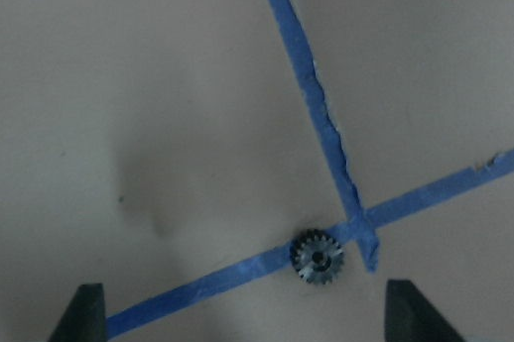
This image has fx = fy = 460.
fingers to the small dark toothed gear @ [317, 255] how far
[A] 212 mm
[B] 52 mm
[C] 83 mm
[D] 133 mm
[B]

